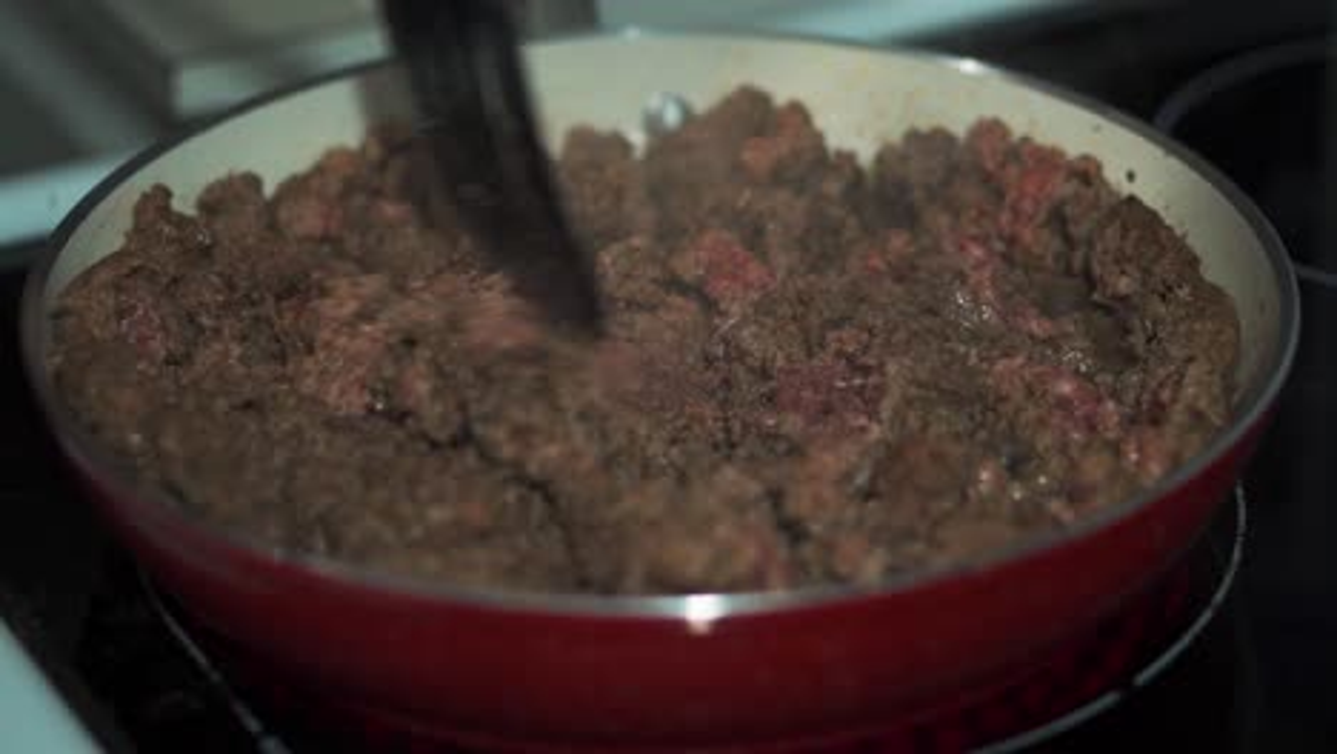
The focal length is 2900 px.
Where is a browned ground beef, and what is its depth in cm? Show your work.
Pixel: (704, 372)
Edge pixels: (61, 372), (1235, 347)
Size in the image = √((1235 − 61)² + (372 − 347)²) = 1174 px
Actual size ≈ 24.5 cm
Distance = focal length × actual size / size in the image = 2900 × 24.5 / 1174 = 60.5 cm
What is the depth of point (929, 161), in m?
0.694
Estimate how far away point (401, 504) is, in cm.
55.8
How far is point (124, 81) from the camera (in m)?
0.828
